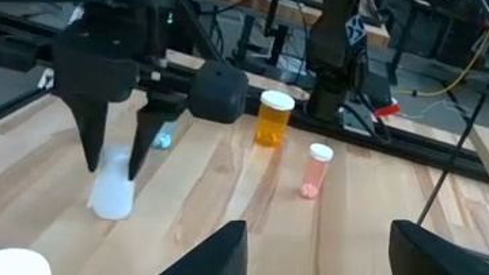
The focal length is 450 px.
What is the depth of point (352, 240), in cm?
47.5
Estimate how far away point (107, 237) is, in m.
0.39
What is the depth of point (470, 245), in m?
0.53
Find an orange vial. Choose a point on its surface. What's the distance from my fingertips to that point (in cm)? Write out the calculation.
Where the fingertips would meet: at (330, 247), depth: about 10.9 cm
Orange vial: at (272, 117), depth: about 59.5 cm
Forward = object depth - fingertip depth = 59.5 - 10.9 = 48.6 cm
Right of the fingertips: about -3.1 cm
Down from the fingertips: about -9.0 cm
Straight-line distance = sqrt(forward^2 + right^2 + down^2) = sqrt(48.6^2 + (-3.1)^2 + (-9.0)^2) = 49.5 cm
